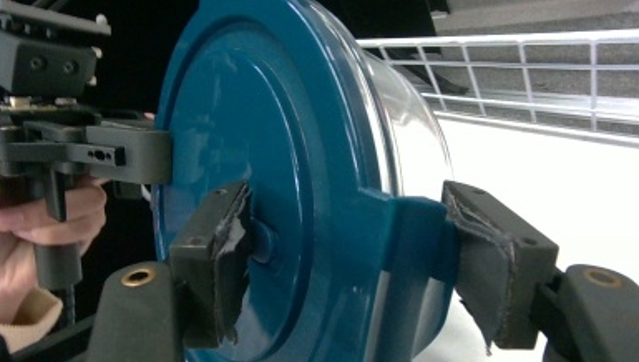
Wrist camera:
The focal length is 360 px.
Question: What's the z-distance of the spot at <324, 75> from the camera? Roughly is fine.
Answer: It's roughly 3in from the lens.

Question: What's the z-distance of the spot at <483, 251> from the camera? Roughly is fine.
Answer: It's roughly 3in from the lens.

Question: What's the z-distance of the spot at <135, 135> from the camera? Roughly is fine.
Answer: It's roughly 6in from the lens.

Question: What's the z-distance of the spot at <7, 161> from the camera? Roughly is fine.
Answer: It's roughly 6in from the lens.

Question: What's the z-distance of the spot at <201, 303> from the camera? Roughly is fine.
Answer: It's roughly 3in from the lens.

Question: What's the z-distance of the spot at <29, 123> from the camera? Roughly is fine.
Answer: It's roughly 7in from the lens.

